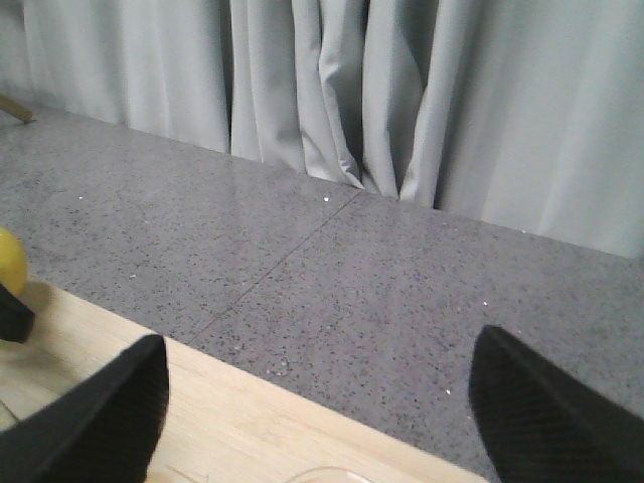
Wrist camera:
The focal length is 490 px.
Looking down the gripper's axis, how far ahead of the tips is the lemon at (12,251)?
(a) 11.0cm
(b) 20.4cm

(b) 20.4cm

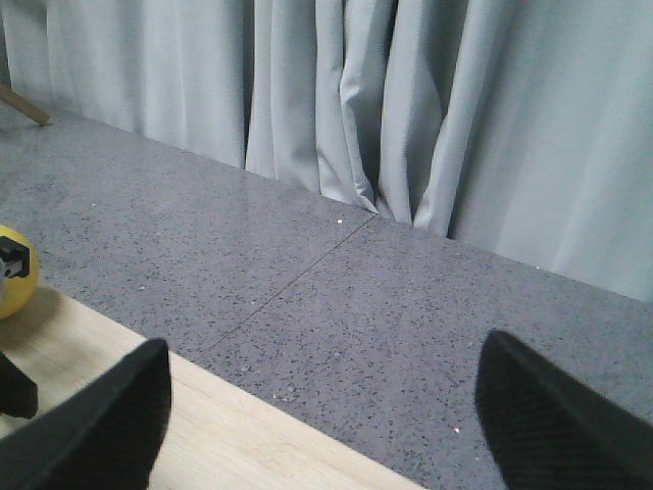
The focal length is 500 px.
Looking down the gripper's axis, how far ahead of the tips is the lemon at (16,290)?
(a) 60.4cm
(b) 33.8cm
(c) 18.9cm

(c) 18.9cm

